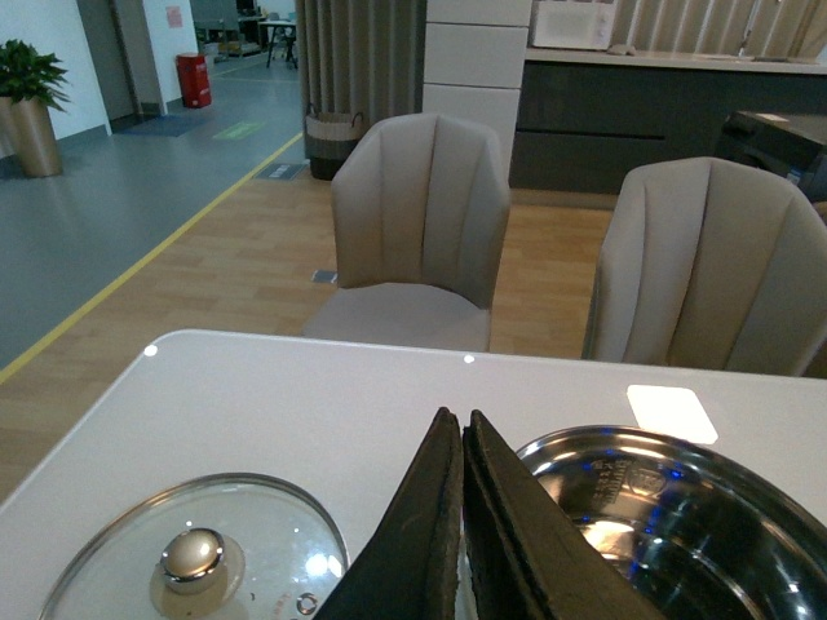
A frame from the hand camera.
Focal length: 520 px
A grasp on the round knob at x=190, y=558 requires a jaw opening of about 4.5 cm.
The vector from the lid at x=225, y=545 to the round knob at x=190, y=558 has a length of 3.4 cm.
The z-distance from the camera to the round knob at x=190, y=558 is 37.9 cm.
